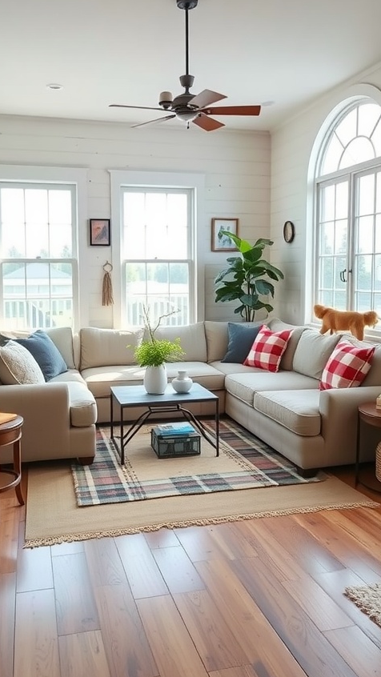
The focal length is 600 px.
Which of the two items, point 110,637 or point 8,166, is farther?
point 8,166

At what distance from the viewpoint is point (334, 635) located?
226cm

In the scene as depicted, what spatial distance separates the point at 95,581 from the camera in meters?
2.65

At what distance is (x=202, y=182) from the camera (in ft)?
20.8

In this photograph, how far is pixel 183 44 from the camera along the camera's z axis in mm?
4076

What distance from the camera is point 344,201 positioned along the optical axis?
527 centimetres

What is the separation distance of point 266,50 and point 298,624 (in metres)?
3.68

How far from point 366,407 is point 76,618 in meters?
2.23

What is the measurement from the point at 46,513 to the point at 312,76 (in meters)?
3.86

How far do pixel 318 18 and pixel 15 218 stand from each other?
11.4 ft

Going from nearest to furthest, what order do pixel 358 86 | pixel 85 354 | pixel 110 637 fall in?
pixel 110 637, pixel 358 86, pixel 85 354

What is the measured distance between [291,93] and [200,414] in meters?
2.97

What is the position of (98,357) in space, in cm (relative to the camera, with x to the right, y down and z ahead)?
(-89, 18, 575)

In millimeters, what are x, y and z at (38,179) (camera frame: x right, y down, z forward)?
(-1507, -1579, 5879)

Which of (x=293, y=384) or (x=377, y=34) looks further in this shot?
(x=293, y=384)

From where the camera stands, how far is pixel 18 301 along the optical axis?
6.01m

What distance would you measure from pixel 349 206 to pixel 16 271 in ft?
10.7

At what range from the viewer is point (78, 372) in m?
5.55

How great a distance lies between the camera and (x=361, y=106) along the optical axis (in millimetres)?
4972

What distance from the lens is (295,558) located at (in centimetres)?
285

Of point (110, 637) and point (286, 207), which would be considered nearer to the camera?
point (110, 637)

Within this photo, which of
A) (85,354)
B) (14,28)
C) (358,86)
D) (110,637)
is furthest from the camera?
(85,354)

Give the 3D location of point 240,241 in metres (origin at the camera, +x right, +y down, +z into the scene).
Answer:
(0.50, -0.98, 6.00)
